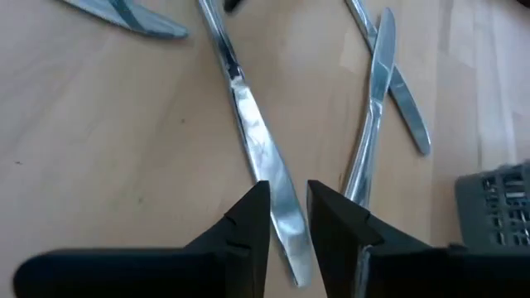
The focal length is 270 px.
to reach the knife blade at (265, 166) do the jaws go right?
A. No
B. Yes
A.
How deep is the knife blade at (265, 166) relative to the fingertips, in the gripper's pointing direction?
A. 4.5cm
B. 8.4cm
A.
